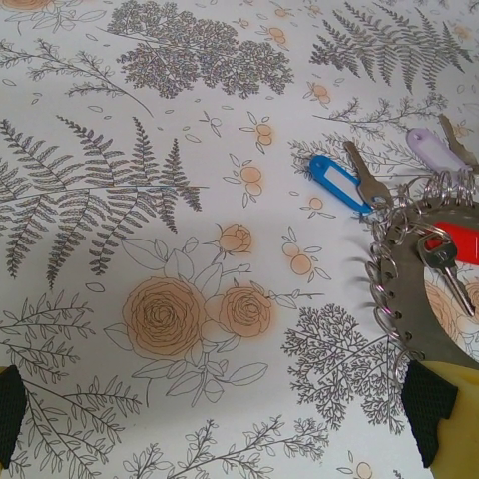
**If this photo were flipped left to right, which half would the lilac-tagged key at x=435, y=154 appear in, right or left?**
left

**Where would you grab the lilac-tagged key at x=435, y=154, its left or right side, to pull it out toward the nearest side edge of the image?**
right

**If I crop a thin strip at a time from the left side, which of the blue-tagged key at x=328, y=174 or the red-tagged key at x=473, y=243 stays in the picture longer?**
the red-tagged key

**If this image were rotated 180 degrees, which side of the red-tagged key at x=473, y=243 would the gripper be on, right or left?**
right

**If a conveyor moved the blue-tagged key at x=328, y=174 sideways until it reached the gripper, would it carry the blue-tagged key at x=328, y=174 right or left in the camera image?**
left

